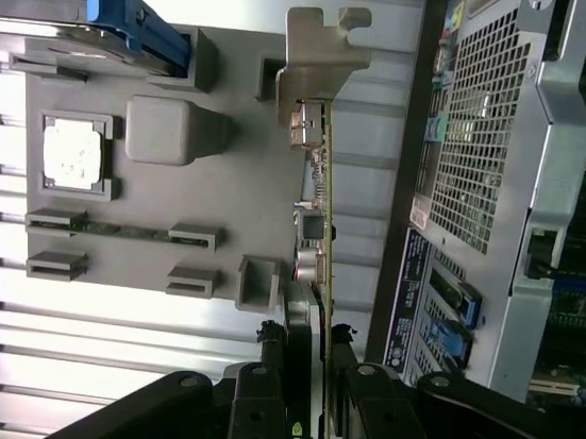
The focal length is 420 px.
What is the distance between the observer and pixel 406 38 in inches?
12.03

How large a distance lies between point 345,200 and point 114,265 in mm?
196

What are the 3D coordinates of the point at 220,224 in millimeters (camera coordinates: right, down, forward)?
(-58, 4, 334)

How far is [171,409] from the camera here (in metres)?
0.089

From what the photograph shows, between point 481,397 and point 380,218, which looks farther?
point 380,218

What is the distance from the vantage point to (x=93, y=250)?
340 millimetres

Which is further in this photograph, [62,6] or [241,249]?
[241,249]

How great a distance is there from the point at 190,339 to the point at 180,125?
235mm

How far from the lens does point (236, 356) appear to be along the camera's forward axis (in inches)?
14.28

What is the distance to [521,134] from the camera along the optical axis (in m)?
0.172

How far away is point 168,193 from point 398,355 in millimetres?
224

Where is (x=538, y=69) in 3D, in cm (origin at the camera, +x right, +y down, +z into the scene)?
(9.7, -5.9, 16.5)

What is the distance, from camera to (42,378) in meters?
0.373

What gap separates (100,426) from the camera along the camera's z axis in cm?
8.1

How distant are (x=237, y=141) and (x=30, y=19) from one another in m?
0.171

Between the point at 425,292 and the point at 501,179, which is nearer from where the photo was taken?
the point at 501,179

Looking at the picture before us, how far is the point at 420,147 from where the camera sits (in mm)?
306
